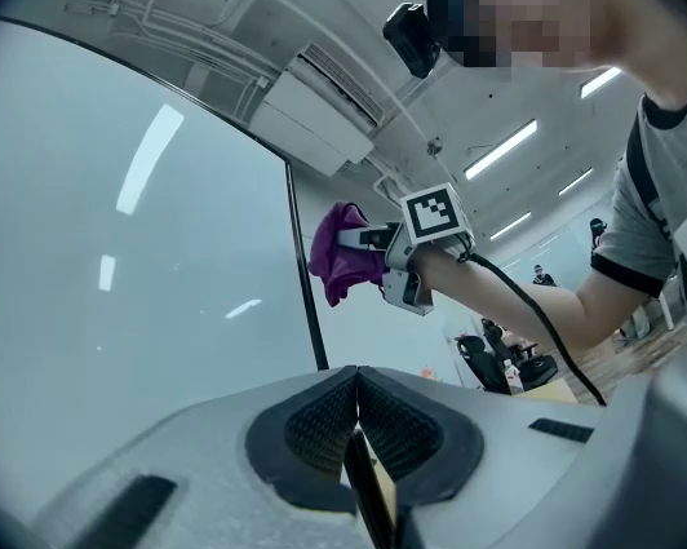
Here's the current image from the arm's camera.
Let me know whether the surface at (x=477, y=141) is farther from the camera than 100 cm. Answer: yes
